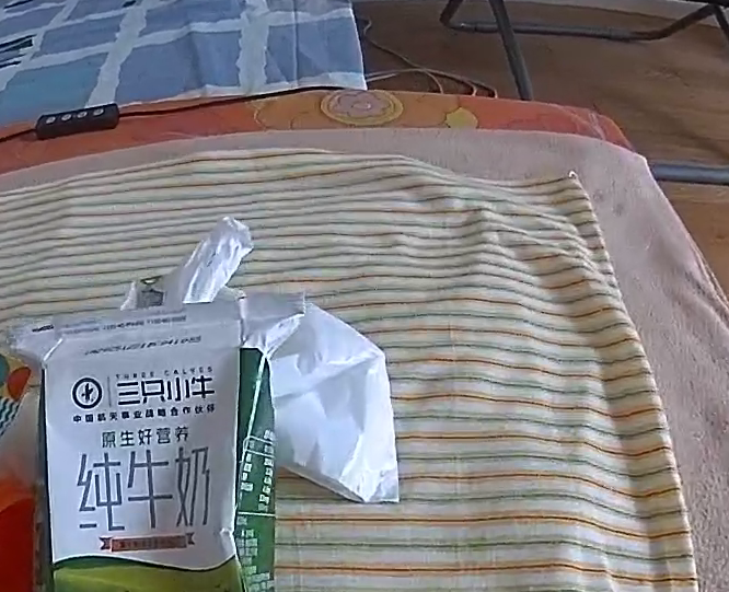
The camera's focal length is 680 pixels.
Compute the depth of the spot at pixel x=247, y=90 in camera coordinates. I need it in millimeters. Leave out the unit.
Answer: 566
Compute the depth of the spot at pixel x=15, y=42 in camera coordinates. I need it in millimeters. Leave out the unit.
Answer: 778
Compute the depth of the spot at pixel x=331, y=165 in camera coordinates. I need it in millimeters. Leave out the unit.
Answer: 385
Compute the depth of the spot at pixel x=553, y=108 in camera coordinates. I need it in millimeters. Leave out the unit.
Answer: 530
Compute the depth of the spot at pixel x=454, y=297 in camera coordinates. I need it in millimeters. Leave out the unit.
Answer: 314
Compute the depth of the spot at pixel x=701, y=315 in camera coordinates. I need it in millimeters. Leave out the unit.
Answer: 329
